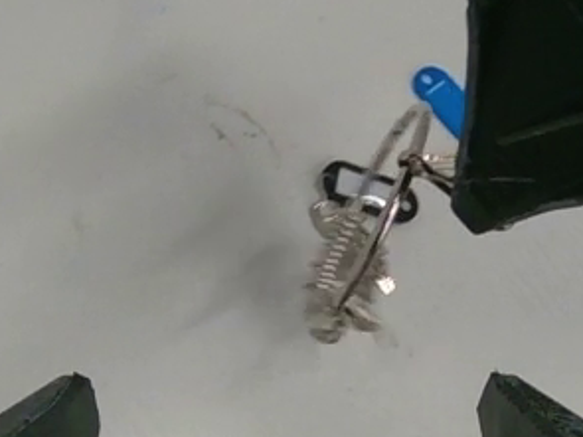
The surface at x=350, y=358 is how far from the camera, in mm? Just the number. 370
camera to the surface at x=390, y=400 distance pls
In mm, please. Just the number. 367
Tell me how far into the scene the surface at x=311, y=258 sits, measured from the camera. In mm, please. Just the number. 384
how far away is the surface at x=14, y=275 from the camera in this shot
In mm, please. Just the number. 349
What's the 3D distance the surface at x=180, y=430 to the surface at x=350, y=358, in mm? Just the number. 80
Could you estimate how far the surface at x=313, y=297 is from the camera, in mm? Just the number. 370
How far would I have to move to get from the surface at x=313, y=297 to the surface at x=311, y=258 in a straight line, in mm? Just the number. 22
